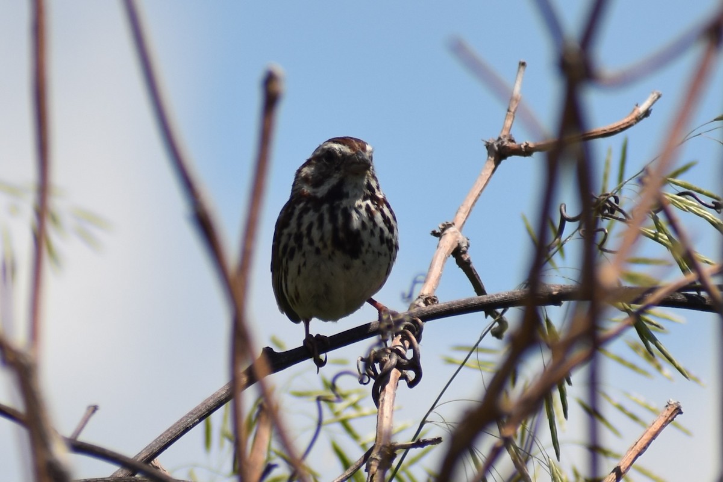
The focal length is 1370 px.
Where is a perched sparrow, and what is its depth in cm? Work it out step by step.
Position in the image: (332, 237)
Edges: (317, 365), (351, 137)
Span in pixels = √((351 − 317)² + (365 − 137)²) = 231 px
True span ≈ 13.2 cm
Depth = focal length × true span / span in pixels = 1370 × 13.2 / 231 = 78.3 cm
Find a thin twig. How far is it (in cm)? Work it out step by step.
Position in the image: (469, 202)
Edges: (419, 306), (525, 64)
Span in pixels = √((525 − 419)² + (306 − 64)²) = 264 px
True span ≈ 12.7 cm
Depth = focal length × true span / span in pixels = 1370 × 12.7 / 264 = 65.9 cm
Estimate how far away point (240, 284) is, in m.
0.303
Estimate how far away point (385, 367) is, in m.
0.560
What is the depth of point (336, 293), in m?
0.781
